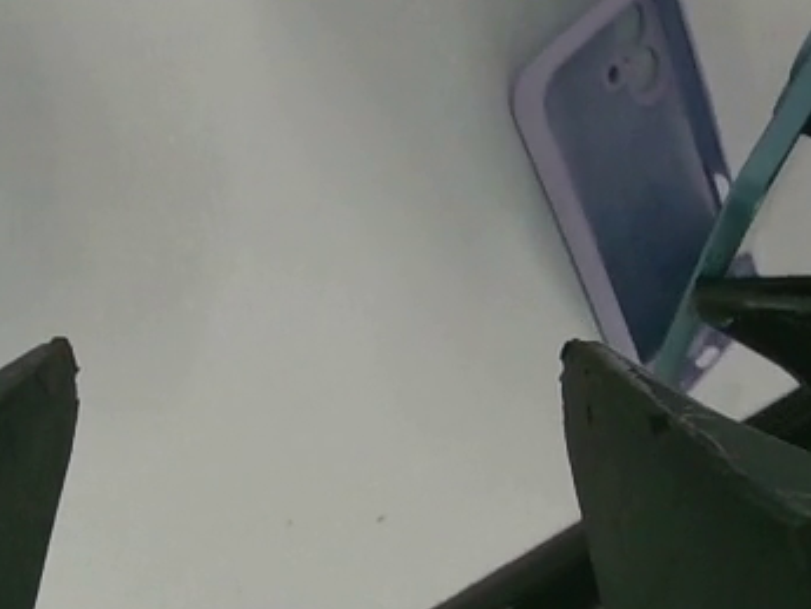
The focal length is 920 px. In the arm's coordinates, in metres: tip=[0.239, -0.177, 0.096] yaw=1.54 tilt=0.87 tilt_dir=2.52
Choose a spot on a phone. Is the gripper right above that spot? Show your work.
Phone: at (612, 111)
Where the gripper would land: (119, 272)
Gap right in the picture ≈ 0.176 m
Gap up in the picture ≈ 0.033 m
Picture right, in the arm's axes = (cos(yaw), sin(yaw)) = (cos(1.54), sin(1.54)) = (0.031, 1.000)
Picture up, in the arm's axes = (-sin(yaw), cos(yaw)) = (-1.000, 0.031)
Move = gap right · picture right + gap up · picture up = 0.176 · (0.031, 1.000) + 0.033 · (-1.000, 0.031) = (-0.028, 0.177) m
New position = tip + move = (0.239, -0.177) + (-0.028, 0.177) = (0.211, 0.000) m
Length of the move = √((-0.028)² + 0.177²) = 0.179 m
Lined up (within 0.02 m)? 0.179 ≥ 0.02, so no
